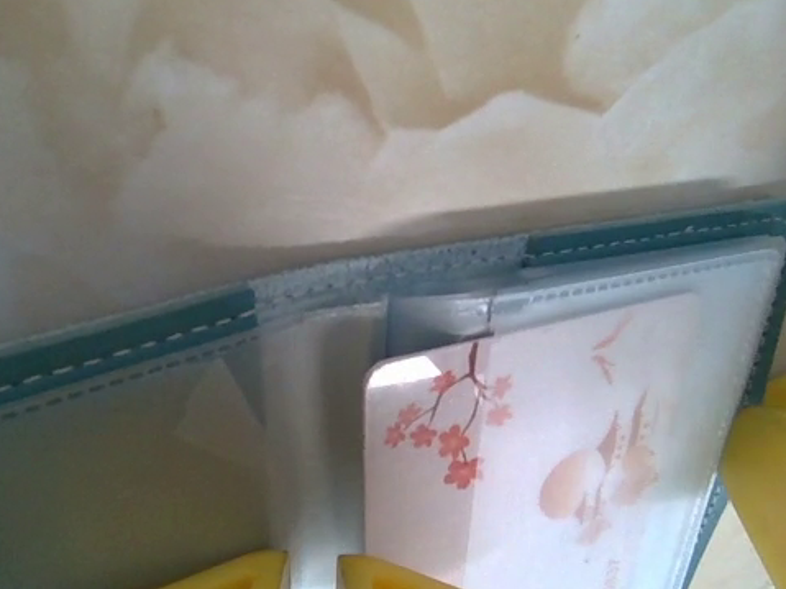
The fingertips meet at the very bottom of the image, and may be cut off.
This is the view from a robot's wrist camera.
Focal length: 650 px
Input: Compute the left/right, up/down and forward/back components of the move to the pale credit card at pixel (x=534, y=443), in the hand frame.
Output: 3.3 cm right, 1.6 cm up and 1.3 cm forward
